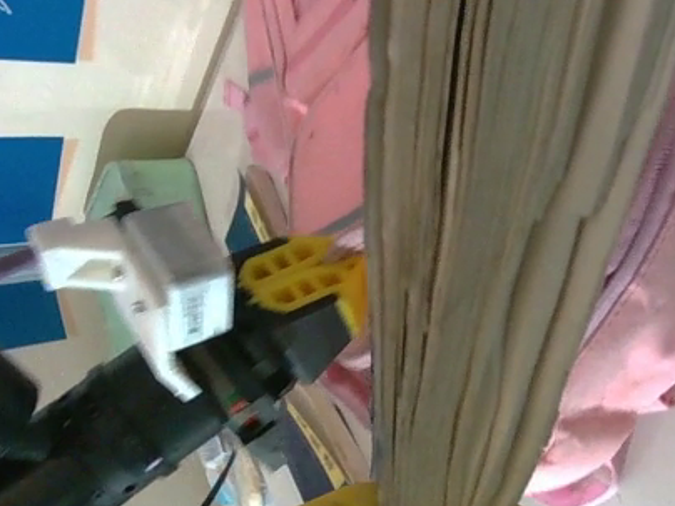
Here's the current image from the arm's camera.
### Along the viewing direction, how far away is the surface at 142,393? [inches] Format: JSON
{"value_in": 11.4}

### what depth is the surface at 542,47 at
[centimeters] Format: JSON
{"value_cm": 5.7}

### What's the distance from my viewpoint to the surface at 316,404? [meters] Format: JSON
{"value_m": 0.586}

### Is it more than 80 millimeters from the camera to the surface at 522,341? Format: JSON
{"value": false}

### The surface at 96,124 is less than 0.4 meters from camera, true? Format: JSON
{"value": false}

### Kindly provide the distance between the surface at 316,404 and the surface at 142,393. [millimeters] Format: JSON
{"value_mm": 313}

